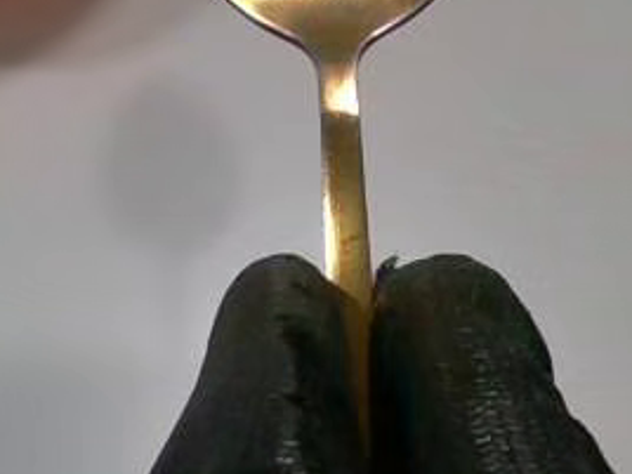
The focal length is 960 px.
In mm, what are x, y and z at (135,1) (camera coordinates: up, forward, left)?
(87, 350, 67)

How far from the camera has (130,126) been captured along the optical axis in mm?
299

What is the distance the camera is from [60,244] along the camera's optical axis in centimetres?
26.1

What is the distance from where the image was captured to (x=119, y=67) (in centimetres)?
32.2

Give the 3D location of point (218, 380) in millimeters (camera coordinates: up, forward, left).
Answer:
(-11, 75, 8)

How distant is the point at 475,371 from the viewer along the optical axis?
7.3 cm

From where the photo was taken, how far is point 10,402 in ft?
0.729

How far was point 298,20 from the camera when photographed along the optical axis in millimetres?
122

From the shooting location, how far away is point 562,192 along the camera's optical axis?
0.951 feet

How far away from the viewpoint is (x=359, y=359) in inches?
3.40

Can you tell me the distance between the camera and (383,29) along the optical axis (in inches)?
4.79
